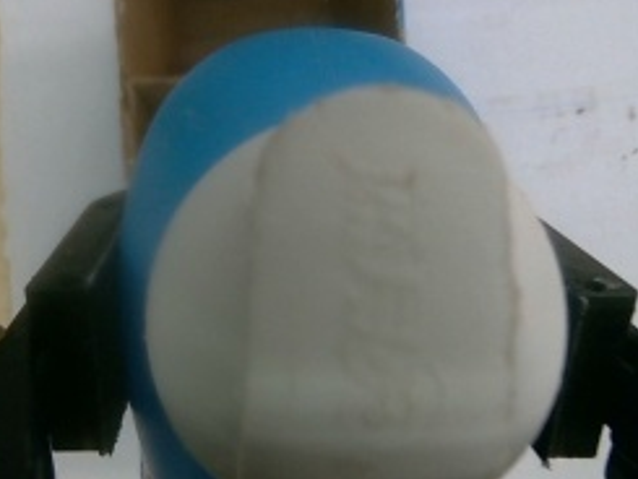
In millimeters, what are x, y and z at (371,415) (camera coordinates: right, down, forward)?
(5, 18, 60)

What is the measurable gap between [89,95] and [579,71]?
1.024 ft

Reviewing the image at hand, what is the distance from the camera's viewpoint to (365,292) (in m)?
0.061

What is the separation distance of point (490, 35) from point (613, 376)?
0.326m

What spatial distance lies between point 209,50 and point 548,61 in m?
0.213

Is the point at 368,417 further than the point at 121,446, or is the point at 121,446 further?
the point at 121,446

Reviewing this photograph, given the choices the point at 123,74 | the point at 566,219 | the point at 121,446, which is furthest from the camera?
the point at 566,219

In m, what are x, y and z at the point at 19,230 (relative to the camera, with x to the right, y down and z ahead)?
(-0.198, -0.006, 0.352)

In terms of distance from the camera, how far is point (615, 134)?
372 mm

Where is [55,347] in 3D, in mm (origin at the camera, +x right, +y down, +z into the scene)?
(-35, 15, 72)

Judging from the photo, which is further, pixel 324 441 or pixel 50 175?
pixel 50 175

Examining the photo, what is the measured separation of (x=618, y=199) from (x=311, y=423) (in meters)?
0.366

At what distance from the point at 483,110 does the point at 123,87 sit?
249 millimetres

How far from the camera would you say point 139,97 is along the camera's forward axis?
0.624 feet

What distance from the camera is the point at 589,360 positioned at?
8.3 centimetres

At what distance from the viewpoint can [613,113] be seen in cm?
37.2

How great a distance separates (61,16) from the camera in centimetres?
34.9

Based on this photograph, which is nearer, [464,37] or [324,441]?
[324,441]

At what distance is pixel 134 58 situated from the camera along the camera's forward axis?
19.9 centimetres

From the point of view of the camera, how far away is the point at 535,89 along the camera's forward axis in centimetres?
36.8

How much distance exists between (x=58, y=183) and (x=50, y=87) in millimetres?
65

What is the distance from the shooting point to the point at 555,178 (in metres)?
0.369

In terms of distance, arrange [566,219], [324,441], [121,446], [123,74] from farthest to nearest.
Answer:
[566,219] > [121,446] > [123,74] > [324,441]
